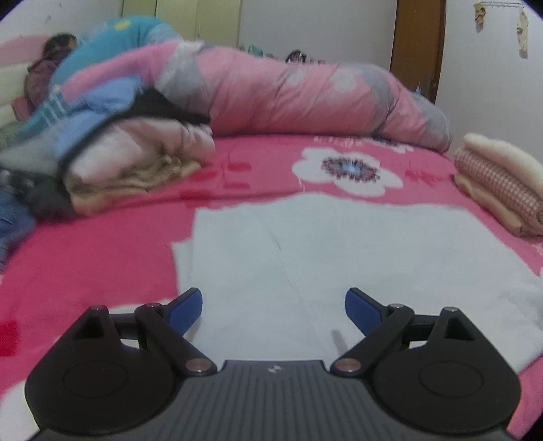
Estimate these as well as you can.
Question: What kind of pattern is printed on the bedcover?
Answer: White flowers

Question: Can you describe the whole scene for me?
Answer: A white cloth is spread out on a bed with a bright pink flowered cover, with two black gripper fingers in front of it. A pile of folded fabrics sits on the left, and a long bundle of pink bedding lies along the back. A pale wall and a wooden headboard are visible behind the bed.

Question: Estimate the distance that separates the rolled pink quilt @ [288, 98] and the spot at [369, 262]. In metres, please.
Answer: 0.500

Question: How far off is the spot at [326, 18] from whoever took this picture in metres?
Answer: 1.824

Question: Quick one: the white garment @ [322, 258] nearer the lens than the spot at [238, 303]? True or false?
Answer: False.

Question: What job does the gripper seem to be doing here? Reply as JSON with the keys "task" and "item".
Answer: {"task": "handling or folding laundry", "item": "white cloth"}

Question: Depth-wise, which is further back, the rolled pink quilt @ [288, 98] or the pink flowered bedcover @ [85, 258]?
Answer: rolled pink quilt

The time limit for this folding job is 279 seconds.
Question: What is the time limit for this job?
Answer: 279 seconds

